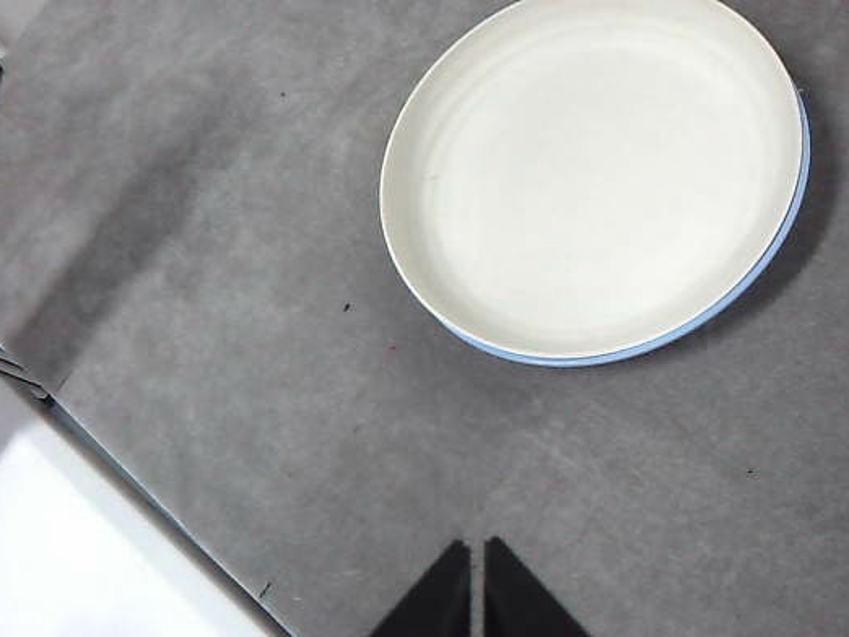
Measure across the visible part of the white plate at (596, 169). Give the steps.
Actual span ≈ 20.7 cm
Edge pixels: (381, 182), (804, 182)
Span in pixels = 804 - 381 = 423 px
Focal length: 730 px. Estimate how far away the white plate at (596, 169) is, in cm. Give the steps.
Depth = focal length × actual span / span in pixels = 730 × 20.7 / 423 = 35.7 cm
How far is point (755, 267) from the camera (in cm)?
31.0
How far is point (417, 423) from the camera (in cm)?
37.5
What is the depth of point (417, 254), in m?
0.385
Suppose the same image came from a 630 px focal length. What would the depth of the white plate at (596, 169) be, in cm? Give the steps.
Depth = focal length × actual span / span in pixels = 630 × 20.7 / 423 = 30.8 cm
